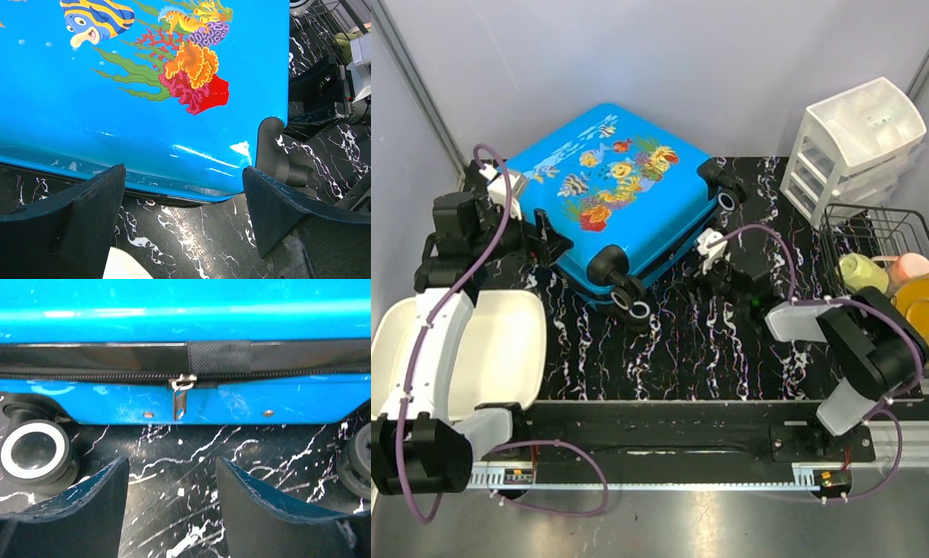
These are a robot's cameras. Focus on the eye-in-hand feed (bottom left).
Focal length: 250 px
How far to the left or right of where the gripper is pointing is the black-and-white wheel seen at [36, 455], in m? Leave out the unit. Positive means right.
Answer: -0.107
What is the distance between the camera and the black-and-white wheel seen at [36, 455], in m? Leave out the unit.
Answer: 0.192
